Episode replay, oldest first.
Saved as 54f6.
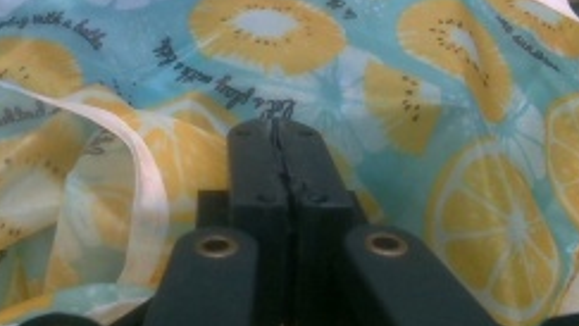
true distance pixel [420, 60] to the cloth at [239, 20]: 6 centimeters
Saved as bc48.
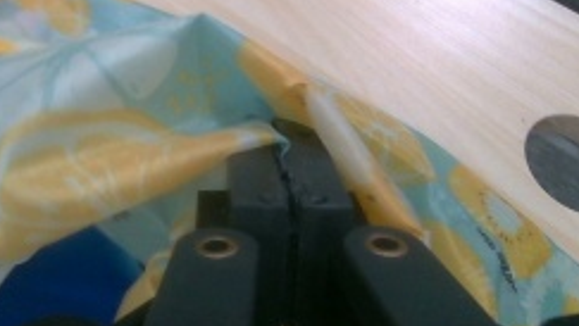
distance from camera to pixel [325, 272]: 8 centimeters
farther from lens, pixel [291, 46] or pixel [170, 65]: pixel [291, 46]
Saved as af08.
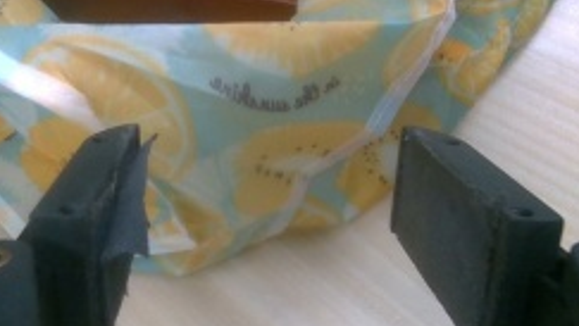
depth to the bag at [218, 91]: 13 centimeters
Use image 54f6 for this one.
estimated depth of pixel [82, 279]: 11 centimeters
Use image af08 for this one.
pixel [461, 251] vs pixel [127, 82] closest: pixel [461, 251]
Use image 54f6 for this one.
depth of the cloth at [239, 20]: 16 centimeters
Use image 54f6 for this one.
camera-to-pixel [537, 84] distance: 18 centimeters
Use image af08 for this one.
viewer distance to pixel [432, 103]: 20 centimeters
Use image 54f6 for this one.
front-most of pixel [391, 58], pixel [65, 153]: pixel [65, 153]
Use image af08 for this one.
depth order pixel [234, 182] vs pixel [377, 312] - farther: pixel [377, 312]
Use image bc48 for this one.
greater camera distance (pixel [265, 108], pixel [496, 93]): pixel [496, 93]
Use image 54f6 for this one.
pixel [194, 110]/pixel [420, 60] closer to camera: pixel [194, 110]
